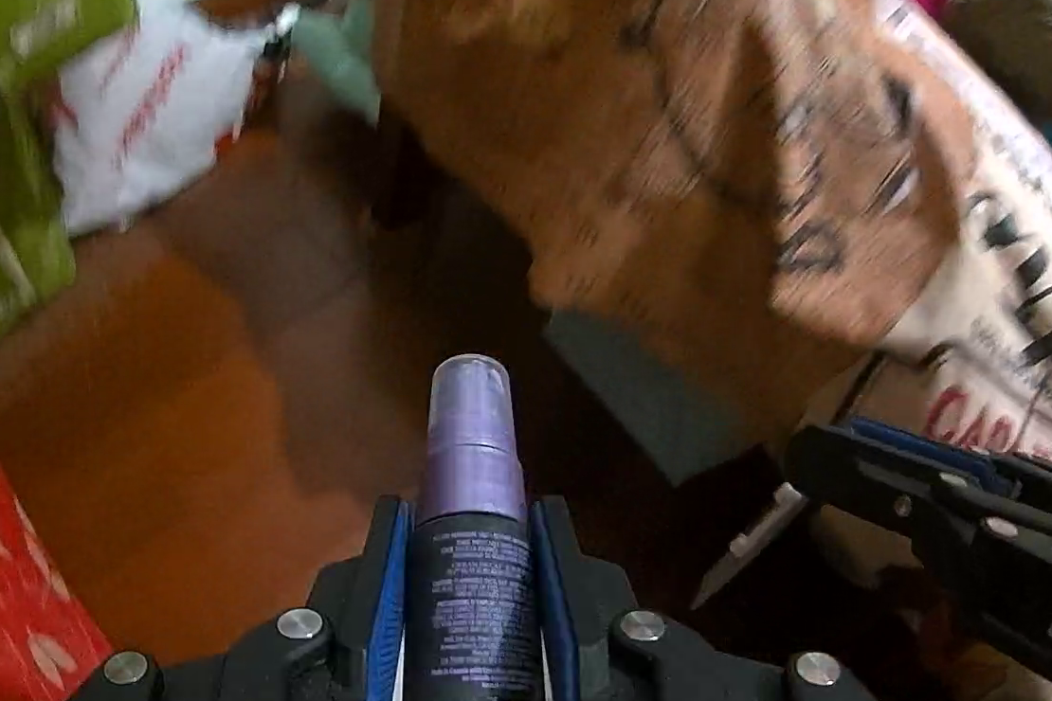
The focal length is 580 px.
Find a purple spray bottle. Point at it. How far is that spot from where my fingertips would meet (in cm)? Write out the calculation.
Where the fingertips would meet: at (473, 520), depth ~ 13.1 cm
Purple spray bottle: at (474, 684), depth ~ 8.5 cm
Forward = object depth - fingertip depth = 8.5 - 13.1 = -4.6 cm
Right of the fingertips ~ 0.0 cm
Down from the fingertips ~ 1.7 cm
Total distance = sqrt(forward**2 + right**2 + down**2) = sqrt((-4.6)**2 + 0.0**2 + 1.7**2) = 4.9 cm
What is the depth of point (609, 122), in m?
0.292
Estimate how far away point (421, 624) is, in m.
0.094
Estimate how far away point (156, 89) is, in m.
0.553
